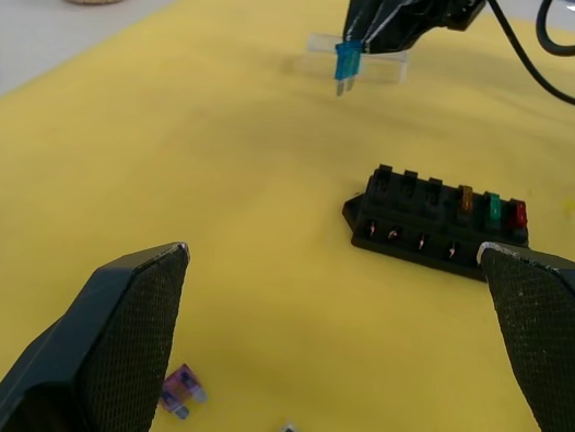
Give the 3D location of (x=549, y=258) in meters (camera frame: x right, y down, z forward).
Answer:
(0.051, 0.008, 0.082)

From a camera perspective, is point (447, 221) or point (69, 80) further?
point (69, 80)

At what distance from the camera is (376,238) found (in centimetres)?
23.9

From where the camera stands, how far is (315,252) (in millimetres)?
244

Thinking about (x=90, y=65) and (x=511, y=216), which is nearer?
(x=511, y=216)

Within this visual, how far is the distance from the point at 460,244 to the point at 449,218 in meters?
0.015

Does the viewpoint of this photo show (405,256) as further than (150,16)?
No

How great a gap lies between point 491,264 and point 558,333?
0.028 m

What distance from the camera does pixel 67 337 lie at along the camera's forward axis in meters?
0.061

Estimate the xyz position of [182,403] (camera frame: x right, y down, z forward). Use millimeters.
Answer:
(-43, 76, 174)

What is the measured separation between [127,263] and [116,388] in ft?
0.077

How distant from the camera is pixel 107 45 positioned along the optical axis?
404 millimetres

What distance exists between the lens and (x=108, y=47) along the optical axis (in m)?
0.403

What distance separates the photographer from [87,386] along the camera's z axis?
0.058 m

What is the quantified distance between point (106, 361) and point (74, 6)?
53.1 centimetres

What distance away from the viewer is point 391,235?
23.7 cm

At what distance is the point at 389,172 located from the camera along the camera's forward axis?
246 millimetres
